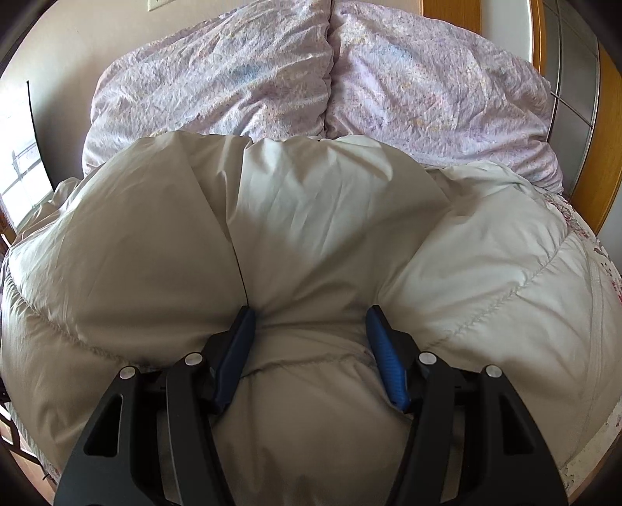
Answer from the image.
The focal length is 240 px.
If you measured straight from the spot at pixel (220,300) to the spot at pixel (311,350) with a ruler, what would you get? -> 1.8 in
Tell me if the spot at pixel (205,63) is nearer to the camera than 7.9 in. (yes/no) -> No
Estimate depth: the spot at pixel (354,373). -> 3.6 in
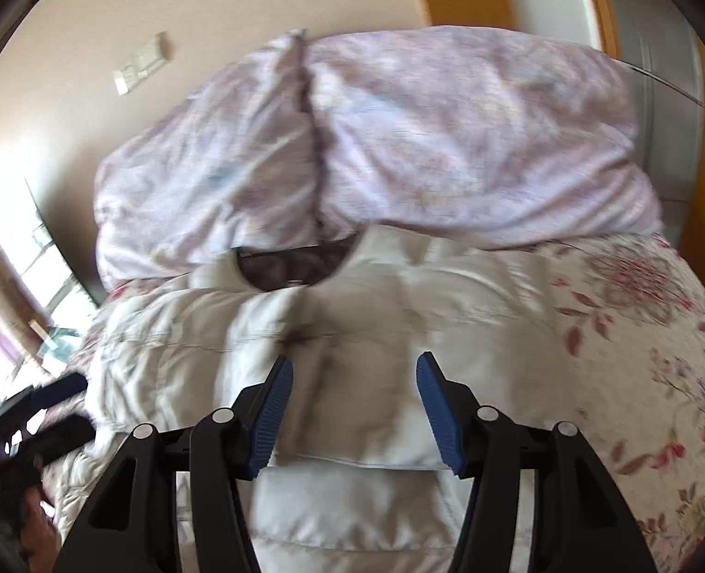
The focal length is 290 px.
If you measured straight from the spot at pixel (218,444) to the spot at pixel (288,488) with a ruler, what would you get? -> 5.2 in
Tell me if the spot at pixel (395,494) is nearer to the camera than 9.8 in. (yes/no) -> Yes
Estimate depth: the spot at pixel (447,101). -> 11.3 in
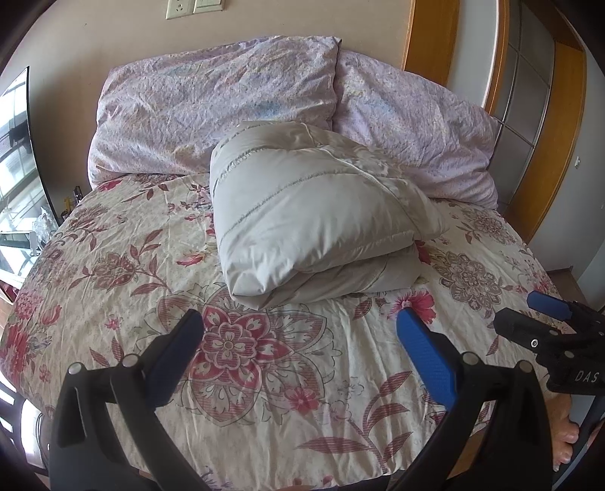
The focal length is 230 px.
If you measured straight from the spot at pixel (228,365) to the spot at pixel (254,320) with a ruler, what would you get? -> 2.3 in
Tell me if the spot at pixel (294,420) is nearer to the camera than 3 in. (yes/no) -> No
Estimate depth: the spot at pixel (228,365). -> 7.5 in
